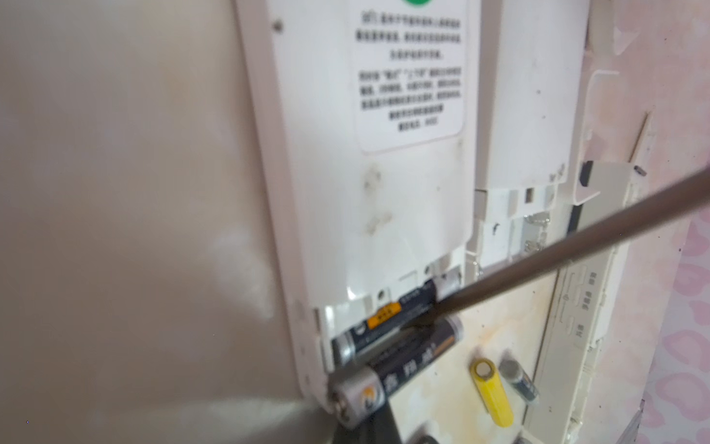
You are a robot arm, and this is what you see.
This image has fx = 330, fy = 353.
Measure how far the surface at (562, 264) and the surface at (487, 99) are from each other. Roughly 0.043 m.
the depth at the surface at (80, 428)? I'd say 0.057 m.
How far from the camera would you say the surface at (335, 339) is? It's roughly 0.074 m from the lens.
